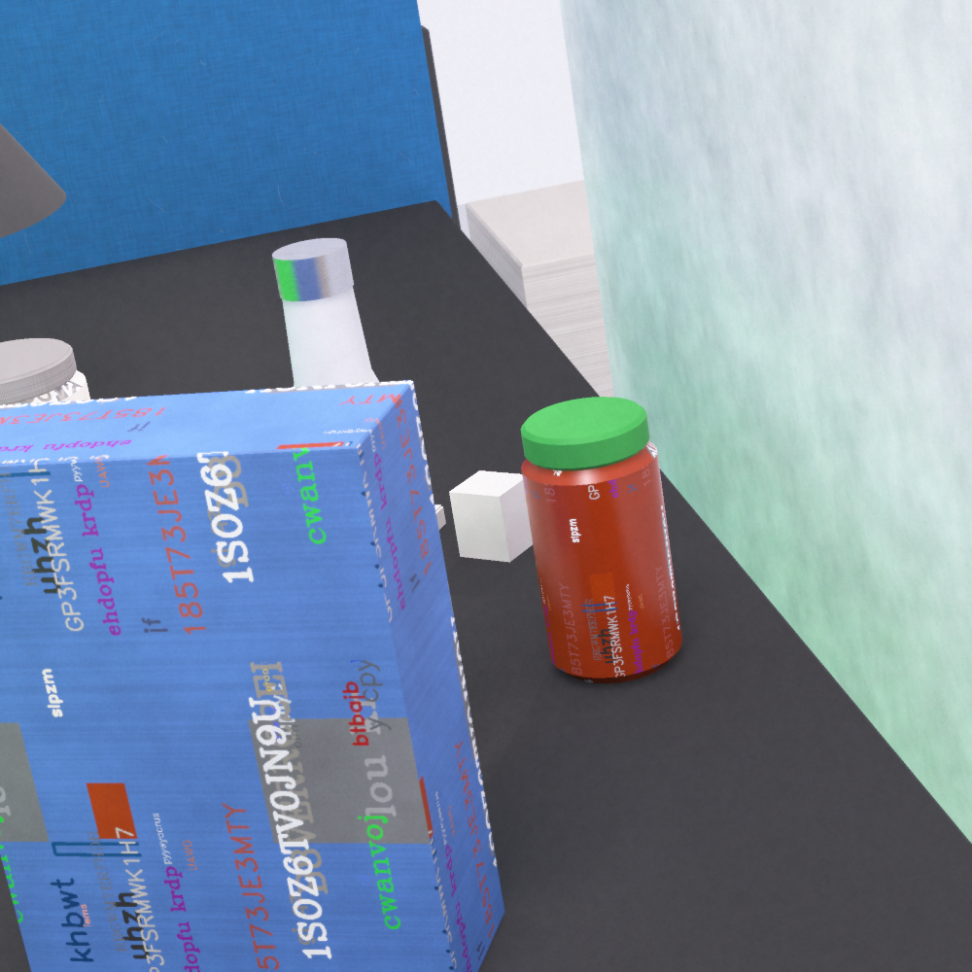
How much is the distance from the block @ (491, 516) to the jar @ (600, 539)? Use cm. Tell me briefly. 18.2cm or so.
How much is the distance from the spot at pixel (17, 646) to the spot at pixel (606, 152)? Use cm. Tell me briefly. 116.8cm or so.
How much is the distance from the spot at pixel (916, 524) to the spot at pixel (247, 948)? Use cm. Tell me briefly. 58.4cm or so.
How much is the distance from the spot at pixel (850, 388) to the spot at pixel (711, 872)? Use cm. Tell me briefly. 54.1cm or so.
